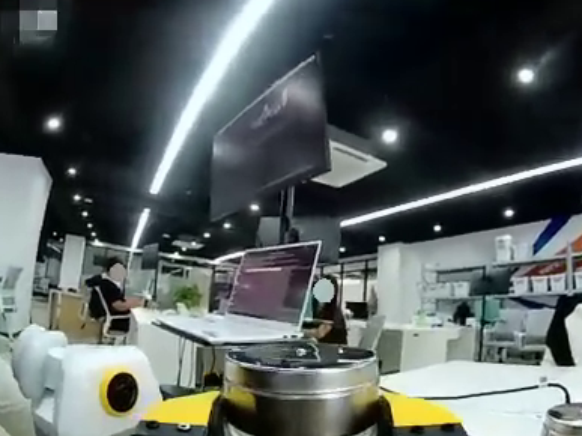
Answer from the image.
Operator: Tell me the distance from the camera to the point at (291,331).
Robot: Approx. 0.70 meters.
Operator: Could you estimate how far the point at (536,337) is from the camera?
Robot: Approx. 2.60 meters.
Operator: Along the viewing direction, how far away is the point at (109,30)?
Robot: Approx. 1.81 meters.
Operator: Depth to the point at (521,345), please.
Robot: Approx. 2.64 meters.
Operator: What distance is the point at (239,414) from the camera at?
Robot: Approx. 0.08 meters.
Operator: Which is farther from the spot the photo was taken from, the point at (291,23) or the point at (500,352)?
Robot: The point at (500,352).
